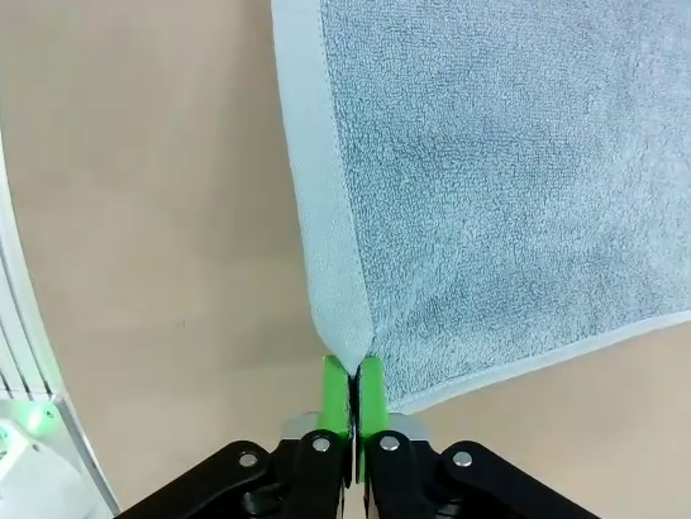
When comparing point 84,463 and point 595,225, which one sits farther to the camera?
point 84,463

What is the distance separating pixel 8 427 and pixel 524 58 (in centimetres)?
54.6

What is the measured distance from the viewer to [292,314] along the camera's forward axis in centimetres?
21.2

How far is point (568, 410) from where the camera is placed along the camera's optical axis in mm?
251

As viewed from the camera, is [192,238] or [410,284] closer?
[410,284]

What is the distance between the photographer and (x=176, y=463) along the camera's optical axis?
9.61 inches

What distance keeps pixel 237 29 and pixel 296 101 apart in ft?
0.15

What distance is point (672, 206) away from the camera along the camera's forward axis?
0.572 feet

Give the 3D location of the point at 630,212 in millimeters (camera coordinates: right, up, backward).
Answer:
(124, 21, -172)

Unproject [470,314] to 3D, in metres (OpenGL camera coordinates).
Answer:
(0.049, -0.022, -0.176)

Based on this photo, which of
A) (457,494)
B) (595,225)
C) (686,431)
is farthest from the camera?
(686,431)

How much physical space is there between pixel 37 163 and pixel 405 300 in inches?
6.90

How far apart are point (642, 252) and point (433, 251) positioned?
0.10 meters

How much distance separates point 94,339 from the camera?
0.690ft

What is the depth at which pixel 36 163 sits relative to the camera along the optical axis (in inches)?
6.92

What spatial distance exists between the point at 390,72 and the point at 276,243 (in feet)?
0.29

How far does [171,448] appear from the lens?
0.785ft

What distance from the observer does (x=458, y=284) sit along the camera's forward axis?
171mm

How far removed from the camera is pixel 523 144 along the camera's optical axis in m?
0.16

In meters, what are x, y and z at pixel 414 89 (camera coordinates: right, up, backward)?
(0.024, 0.059, -0.152)

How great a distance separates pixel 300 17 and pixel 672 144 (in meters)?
0.17

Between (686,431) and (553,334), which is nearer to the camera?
(553,334)

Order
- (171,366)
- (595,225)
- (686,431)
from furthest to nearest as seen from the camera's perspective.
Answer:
(686,431)
(171,366)
(595,225)
